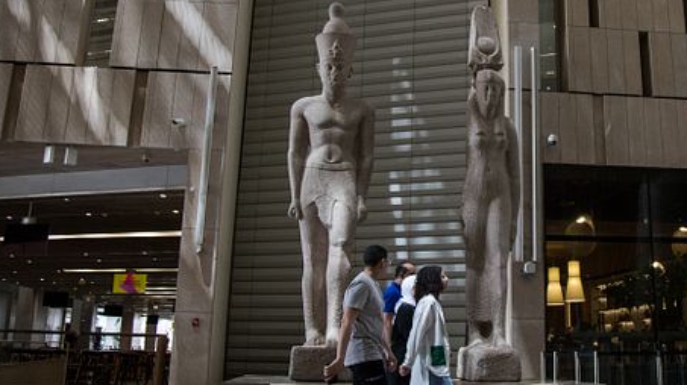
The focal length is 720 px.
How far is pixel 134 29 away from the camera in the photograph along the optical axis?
13444mm

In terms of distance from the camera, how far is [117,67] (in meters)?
13.3

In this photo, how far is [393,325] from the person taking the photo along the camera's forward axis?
5.48 m

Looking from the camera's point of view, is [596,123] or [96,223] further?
[96,223]

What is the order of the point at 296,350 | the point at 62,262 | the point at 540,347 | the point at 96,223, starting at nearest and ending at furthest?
1. the point at 296,350
2. the point at 540,347
3. the point at 96,223
4. the point at 62,262

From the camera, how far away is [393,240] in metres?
13.3

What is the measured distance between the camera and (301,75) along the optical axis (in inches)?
577

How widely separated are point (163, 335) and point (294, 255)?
2718 millimetres

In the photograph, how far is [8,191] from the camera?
55.3ft

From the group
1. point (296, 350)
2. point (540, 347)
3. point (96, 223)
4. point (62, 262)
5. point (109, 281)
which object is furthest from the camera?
point (109, 281)

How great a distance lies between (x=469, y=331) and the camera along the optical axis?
7421 millimetres

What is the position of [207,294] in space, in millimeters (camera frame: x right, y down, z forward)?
(-2309, 1742, 12564)

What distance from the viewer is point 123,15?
44.3 feet

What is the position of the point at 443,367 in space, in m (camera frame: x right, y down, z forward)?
(0.68, 1.18, 4.84)

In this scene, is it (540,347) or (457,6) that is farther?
(457,6)

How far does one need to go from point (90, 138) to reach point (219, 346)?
4.31 metres

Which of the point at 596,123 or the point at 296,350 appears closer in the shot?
the point at 296,350

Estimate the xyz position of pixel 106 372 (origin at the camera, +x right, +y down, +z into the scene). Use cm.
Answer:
(-484, 369, 1537)

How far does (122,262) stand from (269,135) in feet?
56.8

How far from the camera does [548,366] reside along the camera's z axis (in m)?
12.0

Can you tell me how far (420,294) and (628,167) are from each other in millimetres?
9127

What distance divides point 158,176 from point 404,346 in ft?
34.4

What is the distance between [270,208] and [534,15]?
20.3 feet
